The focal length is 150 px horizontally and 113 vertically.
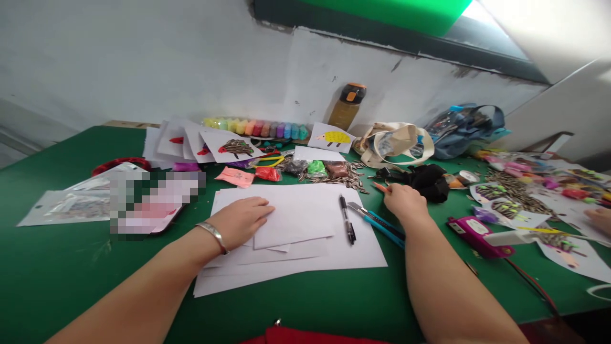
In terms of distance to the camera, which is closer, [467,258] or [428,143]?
[467,258]

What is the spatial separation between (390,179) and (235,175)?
17.00 inches

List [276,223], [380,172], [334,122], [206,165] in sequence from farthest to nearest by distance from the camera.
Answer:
[334,122] → [380,172] → [206,165] → [276,223]

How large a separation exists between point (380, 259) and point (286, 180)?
277 millimetres

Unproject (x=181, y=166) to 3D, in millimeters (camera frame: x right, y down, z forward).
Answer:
(-281, -16, 337)

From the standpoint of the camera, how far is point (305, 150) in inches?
18.83

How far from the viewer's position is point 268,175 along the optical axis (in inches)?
14.26

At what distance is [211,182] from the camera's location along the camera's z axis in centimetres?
33.3

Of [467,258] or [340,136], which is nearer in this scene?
[467,258]

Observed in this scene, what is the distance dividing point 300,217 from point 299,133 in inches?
13.81

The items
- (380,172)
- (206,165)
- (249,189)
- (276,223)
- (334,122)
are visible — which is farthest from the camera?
(334,122)

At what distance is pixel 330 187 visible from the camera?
1.251ft

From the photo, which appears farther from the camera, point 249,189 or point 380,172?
point 380,172

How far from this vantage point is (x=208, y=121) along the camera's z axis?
43.0 centimetres

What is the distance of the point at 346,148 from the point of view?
0.510 meters

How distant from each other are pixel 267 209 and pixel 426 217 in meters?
0.293

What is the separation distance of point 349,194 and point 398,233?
0.139 metres

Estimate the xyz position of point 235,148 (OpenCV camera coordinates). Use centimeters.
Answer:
(-17.3, -7.9, 37.2)

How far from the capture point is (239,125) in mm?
455

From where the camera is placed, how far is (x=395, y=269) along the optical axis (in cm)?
25.7

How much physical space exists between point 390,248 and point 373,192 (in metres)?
0.164

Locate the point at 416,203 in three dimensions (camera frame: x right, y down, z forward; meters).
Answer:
(0.226, 0.083, 0.298)

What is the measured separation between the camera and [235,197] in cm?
32.1
